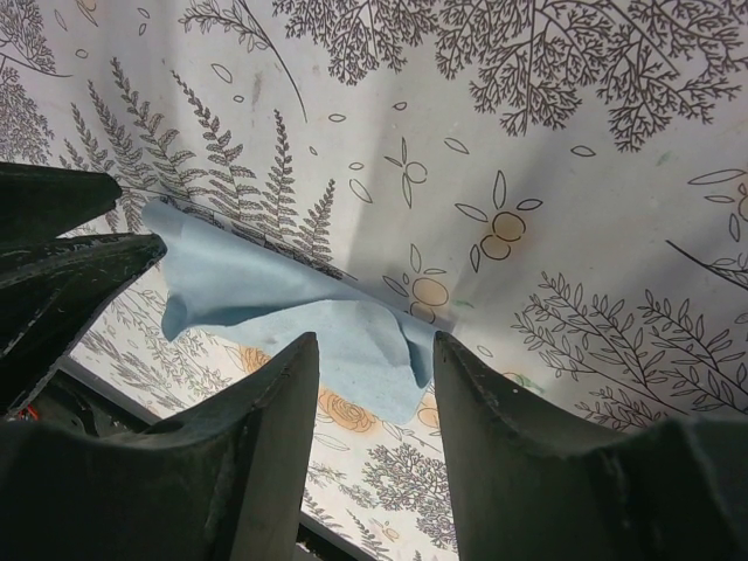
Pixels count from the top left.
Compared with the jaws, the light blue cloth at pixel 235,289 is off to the left.
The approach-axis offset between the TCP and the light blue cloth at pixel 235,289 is 42 mm.
